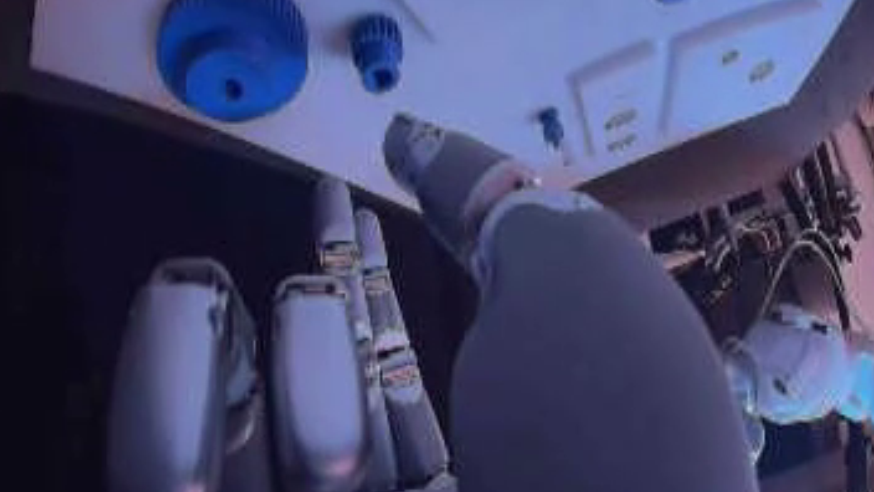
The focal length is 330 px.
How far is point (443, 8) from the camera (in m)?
0.12
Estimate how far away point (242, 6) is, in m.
0.08
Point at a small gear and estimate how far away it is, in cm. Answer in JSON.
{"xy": [378, 50], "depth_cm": 11.7}
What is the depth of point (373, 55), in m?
0.12
